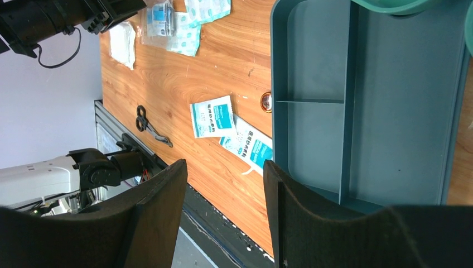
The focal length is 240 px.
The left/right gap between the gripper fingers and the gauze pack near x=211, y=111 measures 31 mm left.
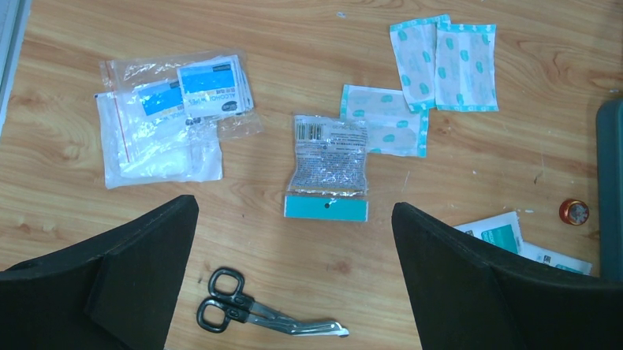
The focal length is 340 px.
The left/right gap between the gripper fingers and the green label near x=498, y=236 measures 200 mm right.
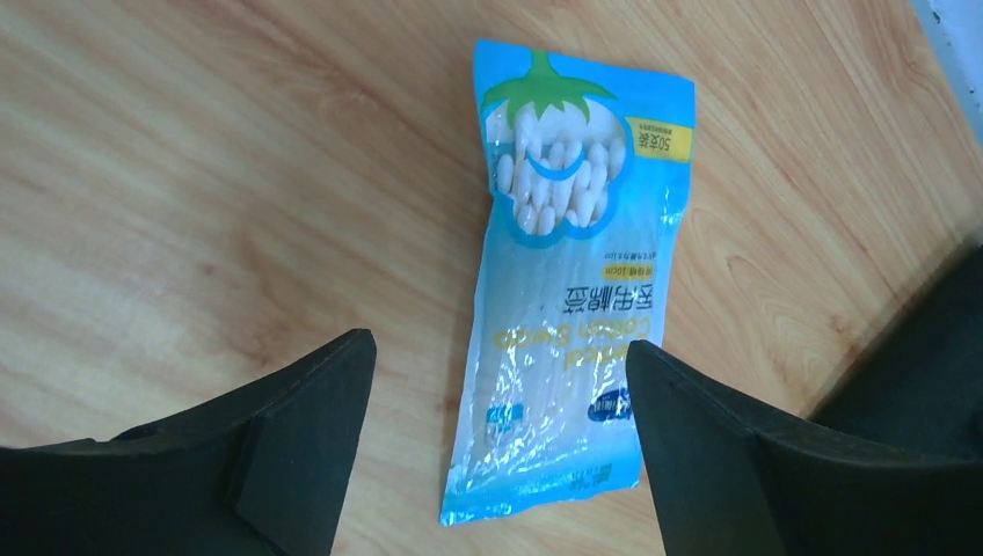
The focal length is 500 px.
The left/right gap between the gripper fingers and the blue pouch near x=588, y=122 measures 29 mm right.
